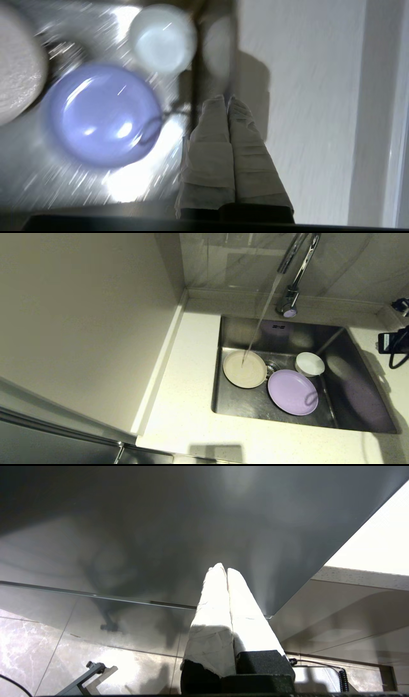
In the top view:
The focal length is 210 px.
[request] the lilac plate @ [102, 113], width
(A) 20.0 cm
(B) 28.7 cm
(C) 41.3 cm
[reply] A
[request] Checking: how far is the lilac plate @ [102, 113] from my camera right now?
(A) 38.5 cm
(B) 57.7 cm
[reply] A
